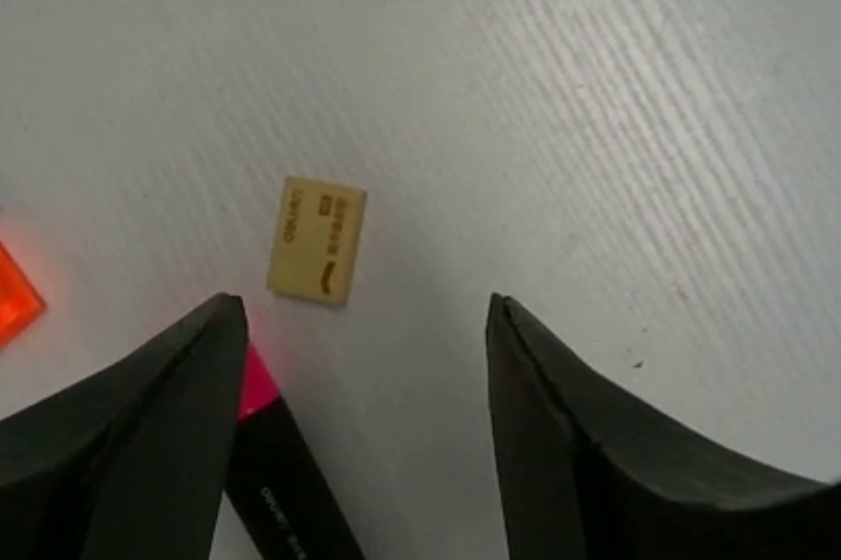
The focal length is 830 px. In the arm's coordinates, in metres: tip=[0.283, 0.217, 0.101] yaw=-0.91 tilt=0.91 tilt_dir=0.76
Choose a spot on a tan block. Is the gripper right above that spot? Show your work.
Tan block: pixel (315, 241)
Spot straight below the gripper: (416, 287)
Offset right in the image ≈ -0.027 m
Offset up in the image ≈ 0.013 m
Image right, in the arm's axes = (cos(yaw), sin(yaw)) = (cos(-0.91), sin(-0.91)) = (0.614, -0.790)
Image up, in the arm's axes = (-sin(yaw), cos(yaw)) = (0.790, 0.614)
Move = offset right × image right + offset up × image up = -0.027 × (0.614, -0.790) + 0.013 × (0.790, 0.614) = (-0.006, 0.029) m
Target = tip + move = (0.283, 0.217) + (-0.006, 0.029) = (0.277, 0.246) m
Distance to move = √((-0.006)² + 0.029²) = 0.030 m
Lined up (within 0.02 m)? 0.030 ≥ 0.02, so no
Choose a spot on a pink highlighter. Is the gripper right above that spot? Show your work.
Pink highlighter: pixel (305, 539)
Spot straight below the gripper: (416, 287)
Offset right in the image ≈ -0.030 m
Offset up in the image ≈ -0.071 m
Image right, in the arm's axes = (cos(yaw), sin(yaw)) = (cos(-0.91), sin(-0.91)) = (0.614, -0.790)
Image up, in the arm's axes = (-sin(yaw), cos(yaw)) = (0.790, 0.614)
Move = offset right × image right + offset up × image up = -0.030 × (0.614, -0.790) + (-0.071) × (0.790, 0.614) = (-0.075, -0.020) m
Target = tip + move = (0.283, 0.217) + (-0.075, -0.020) = (0.208, 0.197) m
Distance to move = √((-0.075)² + (-0.020)²) = 0.078 m
Lined up (within 0.02 m)? 0.078 ≥ 0.02, so no
